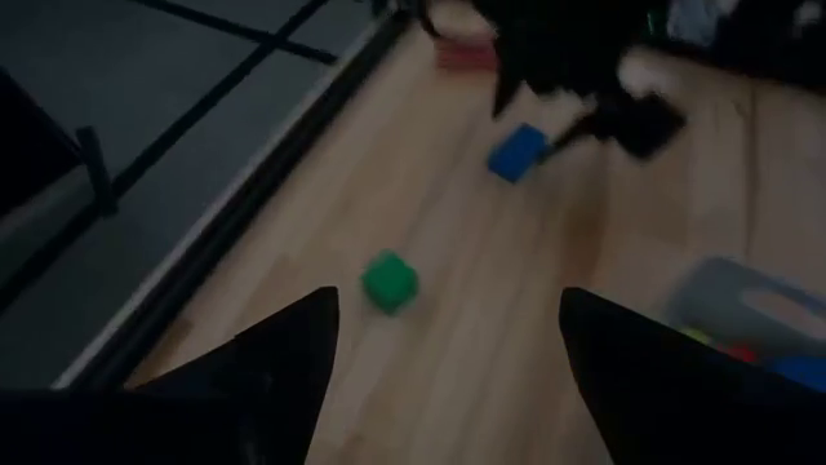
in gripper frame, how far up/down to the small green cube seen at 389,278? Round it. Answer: 7 cm down
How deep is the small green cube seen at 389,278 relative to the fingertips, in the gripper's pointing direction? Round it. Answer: 17 cm
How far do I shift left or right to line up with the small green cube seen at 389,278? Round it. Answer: 3 cm to the left
